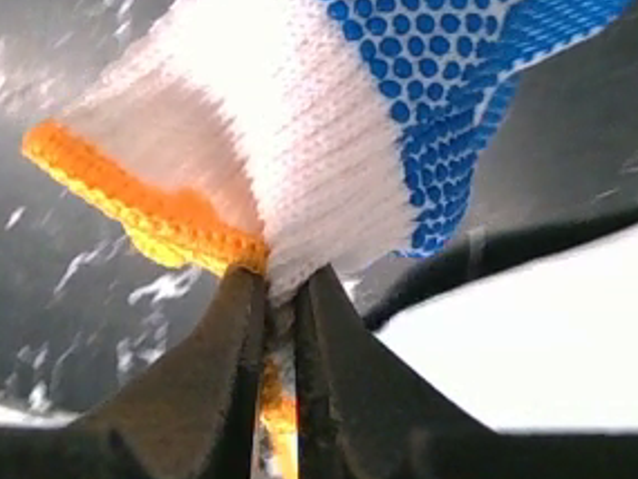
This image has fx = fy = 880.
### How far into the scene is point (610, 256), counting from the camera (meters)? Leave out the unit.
0.301

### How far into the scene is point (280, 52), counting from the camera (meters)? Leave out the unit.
0.129

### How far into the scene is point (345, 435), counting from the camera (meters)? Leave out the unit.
0.076

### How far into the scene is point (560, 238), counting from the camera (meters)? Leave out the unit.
0.309

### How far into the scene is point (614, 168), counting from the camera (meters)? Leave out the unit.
0.294

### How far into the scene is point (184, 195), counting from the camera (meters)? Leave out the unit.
0.133

